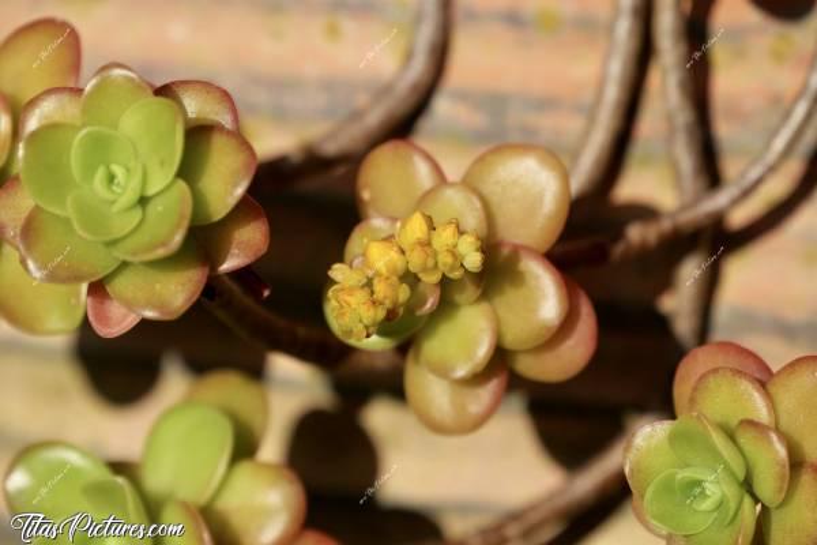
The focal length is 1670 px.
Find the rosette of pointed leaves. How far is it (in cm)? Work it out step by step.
Location: (463, 277)
Opposite edges: (417, 146), (496, 408)
Size in the image = √((496 − 417)² + (408 − 146)²) = 274 px
Real size ≈ 4.9 cm
Depth = focal length × real size ÷ size in the image = 1670 × 4.9 ÷ 274 = 29.9 cm
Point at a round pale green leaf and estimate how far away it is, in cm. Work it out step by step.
Location: (522, 194)
Opposite edges: (490, 150), (554, 241)
Size in the image = √((554 − 490)² + (241 − 150)²) = 111 px
Real size ≈ 2.0 cm
Depth = focal length × real size ÷ size in the image = 1670 × 2.0 ÷ 111 = 30.1 cm
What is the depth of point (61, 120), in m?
0.285
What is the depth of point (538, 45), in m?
0.353
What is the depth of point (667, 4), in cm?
33.4
